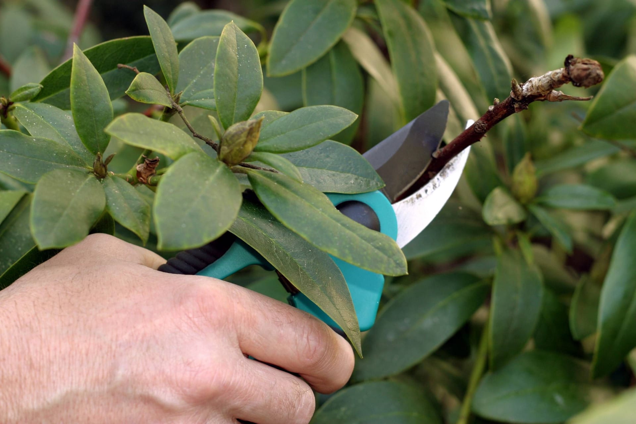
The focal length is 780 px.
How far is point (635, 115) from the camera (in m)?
0.348
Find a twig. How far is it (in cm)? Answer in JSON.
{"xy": [515, 106], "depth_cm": 26.8}
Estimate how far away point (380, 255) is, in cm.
25.4
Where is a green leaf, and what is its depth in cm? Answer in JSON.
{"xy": [326, 224], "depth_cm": 25.6}
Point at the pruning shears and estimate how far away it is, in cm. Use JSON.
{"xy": [362, 210], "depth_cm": 30.4}
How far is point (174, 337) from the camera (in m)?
0.270
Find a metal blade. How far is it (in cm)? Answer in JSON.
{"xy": [429, 199], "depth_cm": 31.8}
